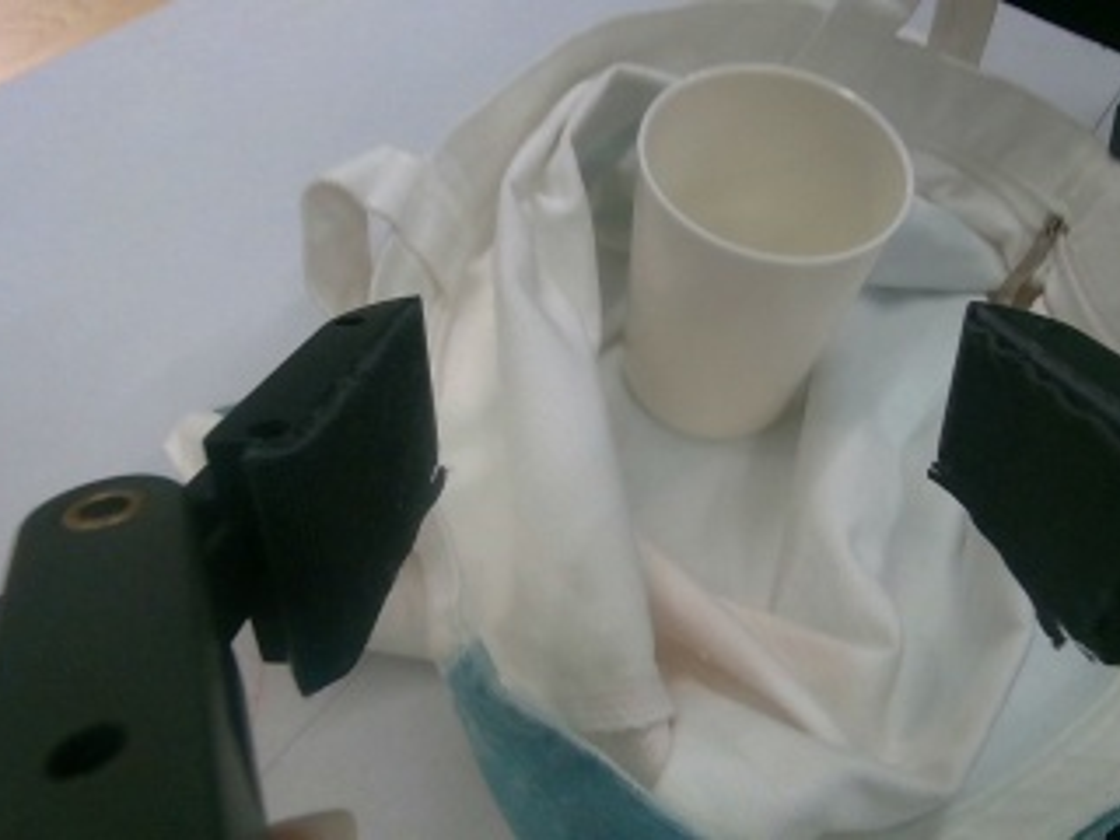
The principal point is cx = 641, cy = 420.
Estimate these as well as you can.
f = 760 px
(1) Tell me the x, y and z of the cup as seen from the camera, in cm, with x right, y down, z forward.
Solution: (4.6, -8.2, 25.2)
